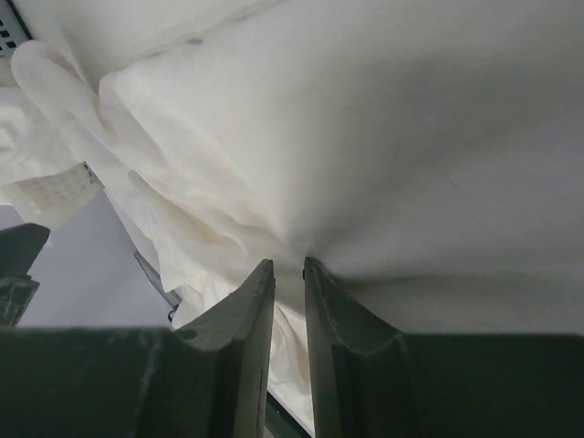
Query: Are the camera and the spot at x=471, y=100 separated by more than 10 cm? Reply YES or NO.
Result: NO
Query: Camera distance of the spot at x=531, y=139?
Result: 6.5 cm
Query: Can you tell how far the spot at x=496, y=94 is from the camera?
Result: 6.3 cm
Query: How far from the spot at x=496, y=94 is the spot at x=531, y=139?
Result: 1.1 cm
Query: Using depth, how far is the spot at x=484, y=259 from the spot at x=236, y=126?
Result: 9.9 cm
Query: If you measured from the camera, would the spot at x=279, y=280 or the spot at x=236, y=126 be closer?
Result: the spot at x=236, y=126
